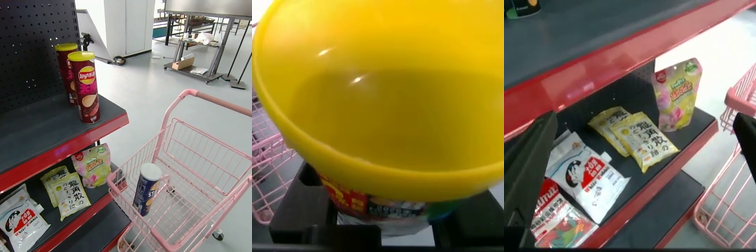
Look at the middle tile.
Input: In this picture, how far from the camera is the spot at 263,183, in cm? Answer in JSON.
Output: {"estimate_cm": 96.3}
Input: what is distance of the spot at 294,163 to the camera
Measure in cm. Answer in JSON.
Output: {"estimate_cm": 104.1}
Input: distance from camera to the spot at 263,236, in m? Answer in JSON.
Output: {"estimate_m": 0.901}
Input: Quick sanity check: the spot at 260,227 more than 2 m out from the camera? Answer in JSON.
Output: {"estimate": false}
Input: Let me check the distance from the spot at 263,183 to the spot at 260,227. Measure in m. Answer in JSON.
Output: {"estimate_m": 0.176}
